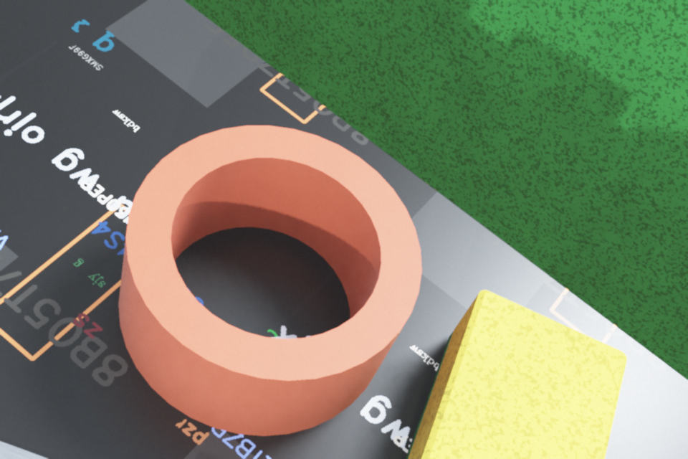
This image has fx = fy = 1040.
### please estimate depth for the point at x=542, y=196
74.5 centimeters

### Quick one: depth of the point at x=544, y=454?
35.8 centimeters

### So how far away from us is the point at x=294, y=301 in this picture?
41.5 centimeters

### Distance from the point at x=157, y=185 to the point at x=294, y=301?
7.8 centimeters

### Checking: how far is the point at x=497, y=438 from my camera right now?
35.8 centimeters

